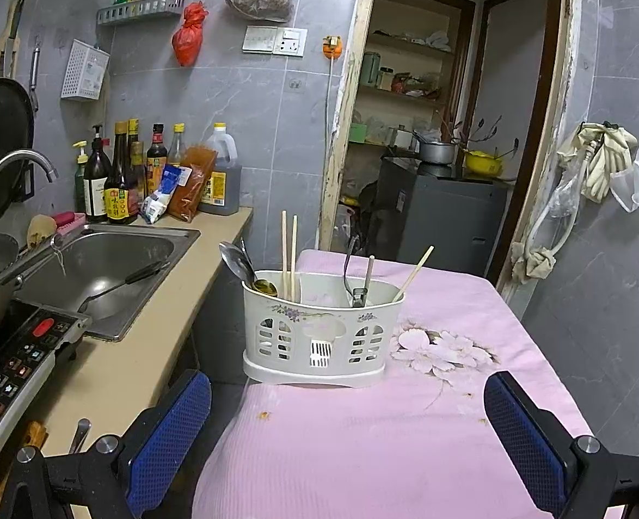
Query: Is the spot at (458, 172) nearer the camera than the spot at (437, 392) is? Write 1 for yes and 0 for no.
Result: 0
Query: So how far away from us is the spot at (291, 418) in this picture?
Result: 34.8cm
Query: How far does the camera sit from the spot at (561, 192)?
Result: 82.0cm
Query: Could you figure out which of the spot at (85, 265) and the spot at (386, 223) is farther away?
Result: The spot at (386, 223)
Query: Next, the distance between the spot at (85, 265) and the spot at (561, 192).
Result: 136.1cm
Query: Between the spot at (291, 418) and the spot at (339, 296), how far is it?
Result: 16.3cm
Query: Is the gap between the camera and the spot at (339, 296) smaller than 22cm? Write 1 for yes and 0 for no.
Result: 0
Query: If I drew a straight line from the spot at (386, 223) to the spot at (437, 392), how long would it be?
Result: 130.2cm
